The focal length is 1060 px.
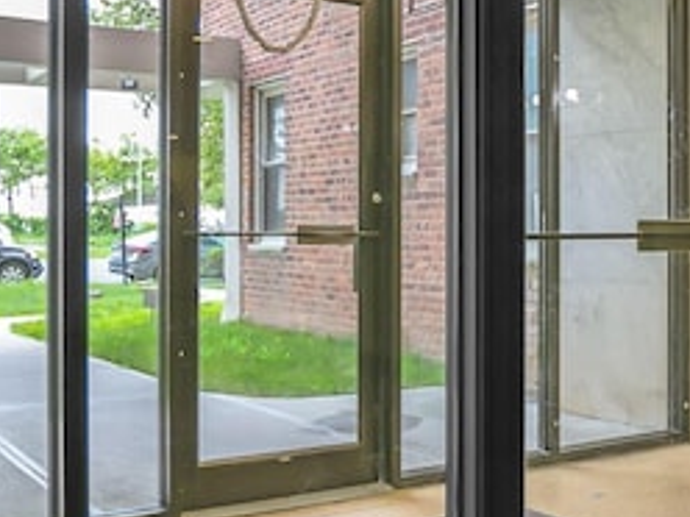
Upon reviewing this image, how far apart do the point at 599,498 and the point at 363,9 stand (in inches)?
94.8

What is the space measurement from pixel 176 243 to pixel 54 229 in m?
2.20

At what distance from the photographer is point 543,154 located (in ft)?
11.5

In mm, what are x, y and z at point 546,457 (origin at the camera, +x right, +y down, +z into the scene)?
(678, 665, 3501)

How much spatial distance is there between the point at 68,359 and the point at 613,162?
86.6 inches

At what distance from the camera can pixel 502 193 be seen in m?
2.61

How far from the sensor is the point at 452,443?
267 cm

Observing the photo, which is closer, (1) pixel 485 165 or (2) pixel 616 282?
(1) pixel 485 165

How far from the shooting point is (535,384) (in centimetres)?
352

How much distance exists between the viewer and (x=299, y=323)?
15.6 feet

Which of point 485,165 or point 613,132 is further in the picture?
point 613,132

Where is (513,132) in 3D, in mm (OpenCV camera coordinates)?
(424, -317, 2619)

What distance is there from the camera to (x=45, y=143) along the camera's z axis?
2.27 meters

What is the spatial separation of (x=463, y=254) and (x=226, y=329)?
82.6 inches

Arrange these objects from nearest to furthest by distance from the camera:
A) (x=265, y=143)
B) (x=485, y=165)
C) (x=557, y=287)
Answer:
(x=485, y=165) → (x=557, y=287) → (x=265, y=143)

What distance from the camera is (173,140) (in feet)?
14.4

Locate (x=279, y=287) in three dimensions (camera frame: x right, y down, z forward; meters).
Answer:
(-0.27, 0.13, 4.66)

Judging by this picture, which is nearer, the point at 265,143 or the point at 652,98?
the point at 652,98

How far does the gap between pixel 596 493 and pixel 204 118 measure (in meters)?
2.21

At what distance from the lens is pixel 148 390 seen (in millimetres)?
4418

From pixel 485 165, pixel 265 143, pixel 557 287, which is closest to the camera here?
pixel 485 165

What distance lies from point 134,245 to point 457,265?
6.49ft

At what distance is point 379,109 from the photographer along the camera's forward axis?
16.1 feet
